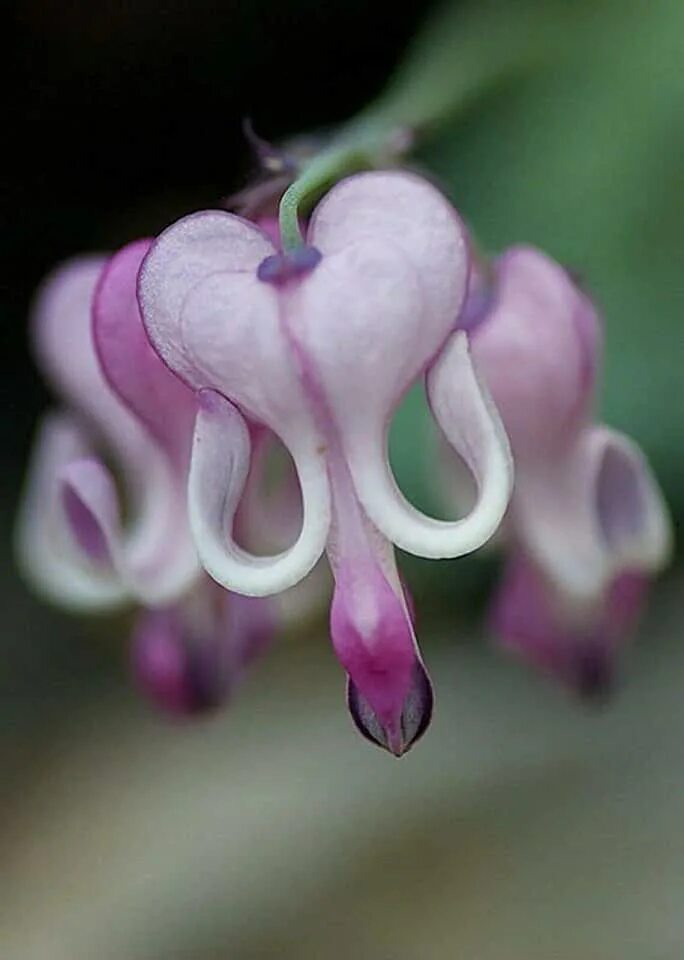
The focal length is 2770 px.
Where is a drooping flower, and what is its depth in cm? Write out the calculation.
Position in the image: (331, 405)
Edges: (319, 205), (395, 753)
Span in the image = sqrt((395 - 319)**2 + (753 - 205)**2) = 553 px
True span ~ 2.3 cm
Depth = focal length * true span / span in the image = 2770 * 2.3 / 553 = 11.5 cm
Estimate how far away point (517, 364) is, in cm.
13.2
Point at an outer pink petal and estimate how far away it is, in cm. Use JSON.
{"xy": [139, 356], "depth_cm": 12.4}
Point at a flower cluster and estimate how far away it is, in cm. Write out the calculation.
Position in the image: (329, 402)
Edges: (49, 417), (654, 487)
Span in the image = sqrt((654 - 49)**2 + (487 - 417)**2) = 609 px
True span ~ 2.7 cm
Depth = focal length * true span / span in the image = 2770 * 2.7 / 609 = 12.3 cm
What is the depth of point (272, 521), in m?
0.14
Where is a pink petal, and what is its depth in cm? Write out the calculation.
Position in the image: (373, 628)
Edges: (337, 451), (400, 754)
Span in the image = sqrt((400 - 337)**2 + (754 - 451)**2) = 309 px
True span ~ 1.3 cm
Depth = focal length * true span / span in the image = 2770 * 1.3 / 309 = 11.7 cm
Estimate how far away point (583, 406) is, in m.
0.13
